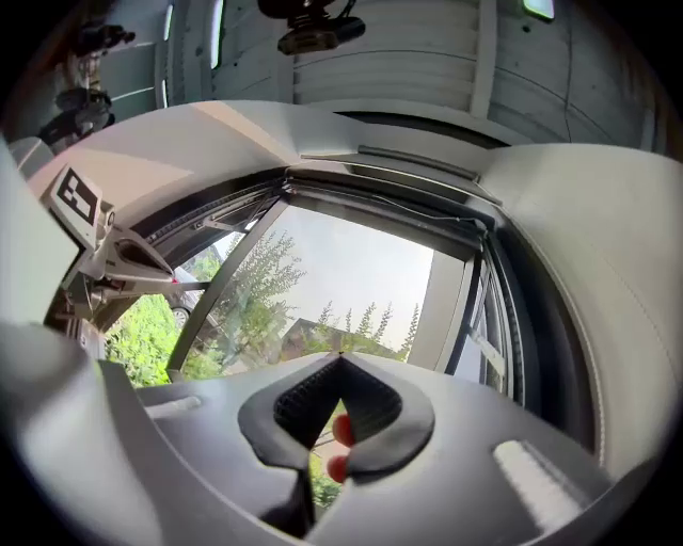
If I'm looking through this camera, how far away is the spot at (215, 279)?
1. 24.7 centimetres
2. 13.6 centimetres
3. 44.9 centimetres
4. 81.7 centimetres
3
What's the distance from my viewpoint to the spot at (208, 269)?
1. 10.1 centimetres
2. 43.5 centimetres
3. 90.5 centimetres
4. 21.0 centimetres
2
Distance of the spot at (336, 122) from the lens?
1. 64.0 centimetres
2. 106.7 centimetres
1
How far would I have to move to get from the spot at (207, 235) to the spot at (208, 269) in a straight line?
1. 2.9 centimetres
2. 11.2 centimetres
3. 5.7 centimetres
2
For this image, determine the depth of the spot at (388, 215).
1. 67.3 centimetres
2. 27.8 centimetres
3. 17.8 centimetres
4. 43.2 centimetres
4
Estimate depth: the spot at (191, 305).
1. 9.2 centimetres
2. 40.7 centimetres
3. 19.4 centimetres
2
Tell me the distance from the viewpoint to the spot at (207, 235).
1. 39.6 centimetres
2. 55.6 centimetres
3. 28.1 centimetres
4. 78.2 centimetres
1
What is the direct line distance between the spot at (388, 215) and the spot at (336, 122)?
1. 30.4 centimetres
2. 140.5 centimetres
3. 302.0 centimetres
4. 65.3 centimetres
4
